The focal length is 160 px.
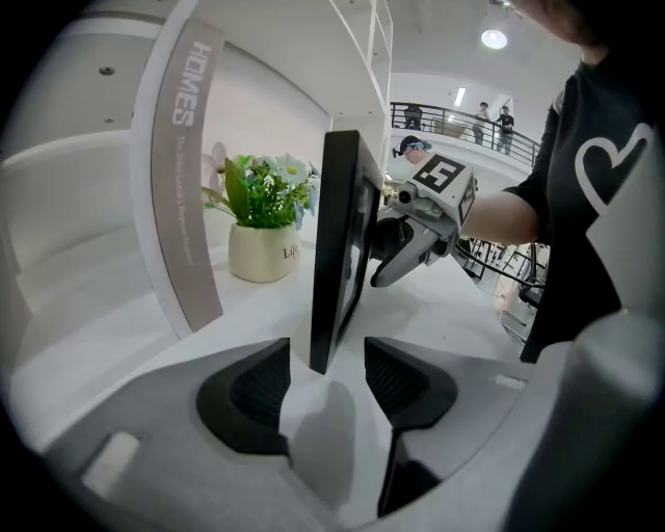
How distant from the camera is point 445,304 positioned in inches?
8.75

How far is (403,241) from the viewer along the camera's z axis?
0.620 feet

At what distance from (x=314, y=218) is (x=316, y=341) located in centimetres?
65.1

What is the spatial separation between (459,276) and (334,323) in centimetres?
39.7

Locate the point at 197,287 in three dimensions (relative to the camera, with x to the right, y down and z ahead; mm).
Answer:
(-123, 21, 117)

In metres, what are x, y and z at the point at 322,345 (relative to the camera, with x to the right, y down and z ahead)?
(-0.006, 0.055, 0.099)

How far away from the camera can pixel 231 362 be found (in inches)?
2.23

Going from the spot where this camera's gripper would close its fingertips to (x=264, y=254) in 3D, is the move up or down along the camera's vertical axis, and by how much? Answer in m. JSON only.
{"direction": "up", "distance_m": 0.067}

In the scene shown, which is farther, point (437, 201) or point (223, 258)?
point (223, 258)

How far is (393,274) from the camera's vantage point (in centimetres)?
18.1

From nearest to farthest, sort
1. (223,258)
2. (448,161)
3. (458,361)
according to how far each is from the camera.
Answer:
1. (458,361)
2. (448,161)
3. (223,258)

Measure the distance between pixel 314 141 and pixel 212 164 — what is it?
548 mm

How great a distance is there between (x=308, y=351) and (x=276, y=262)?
0.433 ft

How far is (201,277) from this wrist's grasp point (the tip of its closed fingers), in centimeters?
13.4

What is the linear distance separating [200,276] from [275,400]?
0.393 feet

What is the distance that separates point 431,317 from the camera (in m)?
0.193

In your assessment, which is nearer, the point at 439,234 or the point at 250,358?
the point at 250,358

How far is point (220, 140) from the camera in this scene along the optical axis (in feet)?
0.852

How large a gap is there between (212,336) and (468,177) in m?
0.323

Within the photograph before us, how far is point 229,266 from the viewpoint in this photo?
0.225 meters

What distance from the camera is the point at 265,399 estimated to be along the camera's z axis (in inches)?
2.45

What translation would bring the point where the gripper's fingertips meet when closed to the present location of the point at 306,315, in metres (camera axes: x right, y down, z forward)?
(-0.038, 0.006, 0.066)

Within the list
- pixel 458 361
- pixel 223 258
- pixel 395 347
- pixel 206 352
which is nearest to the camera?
pixel 458 361

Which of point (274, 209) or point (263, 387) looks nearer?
point (263, 387)

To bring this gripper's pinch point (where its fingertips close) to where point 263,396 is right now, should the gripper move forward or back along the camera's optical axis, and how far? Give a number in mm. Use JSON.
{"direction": "back", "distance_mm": 49}

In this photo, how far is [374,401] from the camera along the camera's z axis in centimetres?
9.5

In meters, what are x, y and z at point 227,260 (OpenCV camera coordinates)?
(-0.200, -0.008, 0.266)
